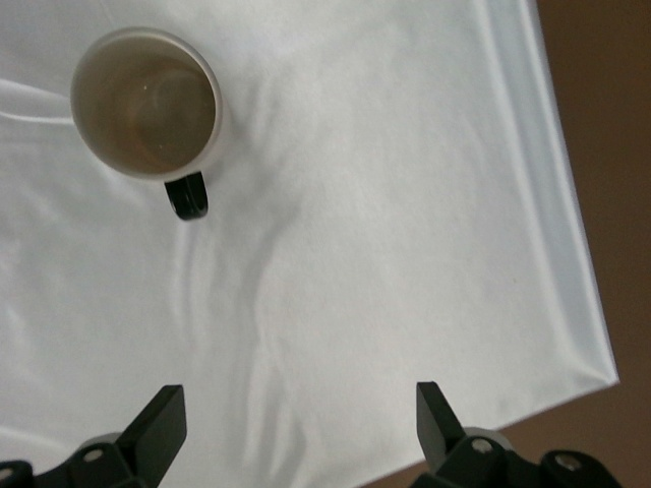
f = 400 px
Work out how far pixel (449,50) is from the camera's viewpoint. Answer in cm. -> 34.9 cm
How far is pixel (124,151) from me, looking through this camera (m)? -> 0.303 m
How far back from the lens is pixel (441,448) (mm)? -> 115 mm
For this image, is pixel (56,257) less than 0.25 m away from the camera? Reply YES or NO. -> NO
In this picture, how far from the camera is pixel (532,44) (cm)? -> 35.5 cm
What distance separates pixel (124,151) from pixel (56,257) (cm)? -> 12.3 cm
